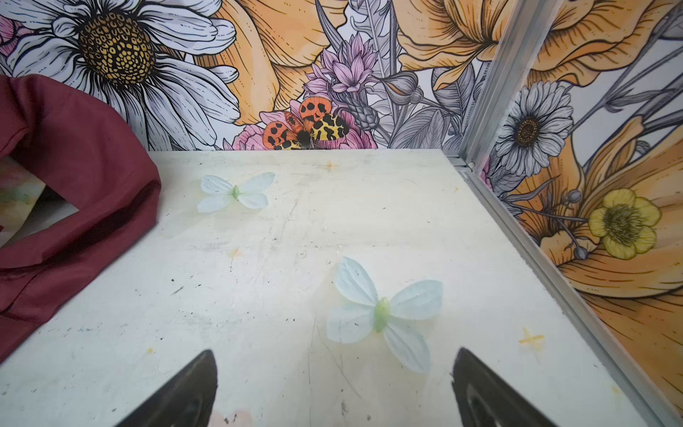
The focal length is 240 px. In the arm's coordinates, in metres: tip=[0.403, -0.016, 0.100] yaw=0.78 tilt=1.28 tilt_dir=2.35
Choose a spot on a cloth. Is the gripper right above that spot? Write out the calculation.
Cloth: at (65, 135)
Going straight down, the gripper lands at: (330, 417)
Offset right in the picture ≈ -0.311 m
Offset up in the picture ≈ 0.239 m
Picture right, in the arm's axes = (cos(yaw), sin(yaw)) = (cos(0.78), sin(0.78)) = (0.711, 0.703)
Picture up, in the arm's axes = (-sin(yaw), cos(yaw)) = (-0.703, 0.711)
Move = offset right × picture right + offset up × picture up = -0.311 × (0.711, 0.703) + 0.239 × (-0.703, 0.711) = (-0.389, -0.049) m
Goal = tip + move = (0.403, -0.016) + (-0.389, -0.049) = (0.014, -0.065) m
Length of the move = √((-0.389)² + (-0.049)²) = 0.392 m
Lined up (within 0.02 m)? 0.392 ≥ 0.02, so no
